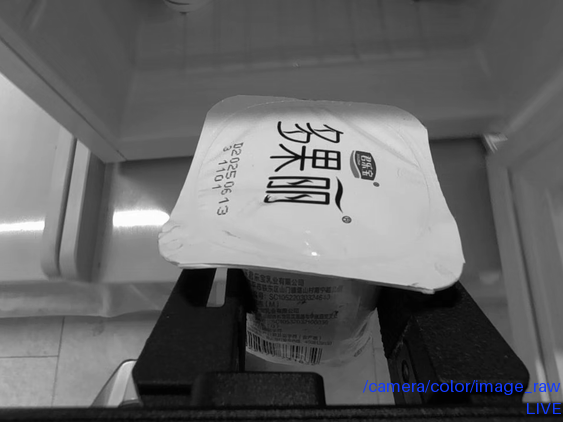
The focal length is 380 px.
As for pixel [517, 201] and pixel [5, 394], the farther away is pixel [5, 394].
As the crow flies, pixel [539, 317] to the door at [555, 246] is 4.9 centimetres.
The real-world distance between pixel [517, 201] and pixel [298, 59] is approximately 20.7 centimetres.
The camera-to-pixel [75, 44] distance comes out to 25.0 centimetres.
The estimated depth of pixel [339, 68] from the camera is 31.8 centimetres.
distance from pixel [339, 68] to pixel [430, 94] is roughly 7.7 centimetres
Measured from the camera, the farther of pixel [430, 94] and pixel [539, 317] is pixel [430, 94].
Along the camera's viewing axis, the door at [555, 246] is 25.7 centimetres out.
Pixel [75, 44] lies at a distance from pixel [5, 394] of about 137.2 centimetres.
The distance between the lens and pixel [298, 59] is 32.2 centimetres.
